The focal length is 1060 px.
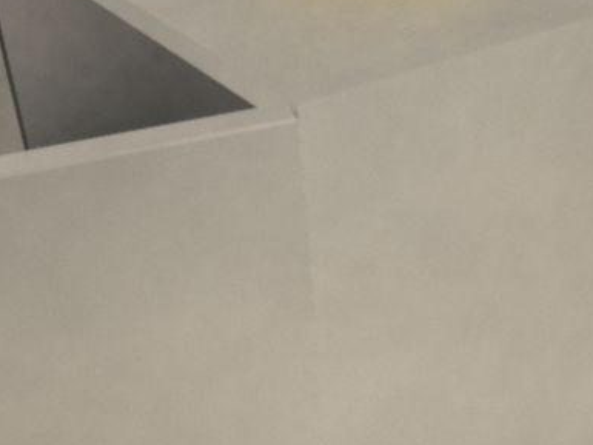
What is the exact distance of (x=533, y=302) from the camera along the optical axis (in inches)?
16.88

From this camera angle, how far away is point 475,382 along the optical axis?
16.91 inches

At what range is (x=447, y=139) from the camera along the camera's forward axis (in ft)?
1.203

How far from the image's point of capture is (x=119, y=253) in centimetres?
32.3

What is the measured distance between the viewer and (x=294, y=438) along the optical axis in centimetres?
37.8
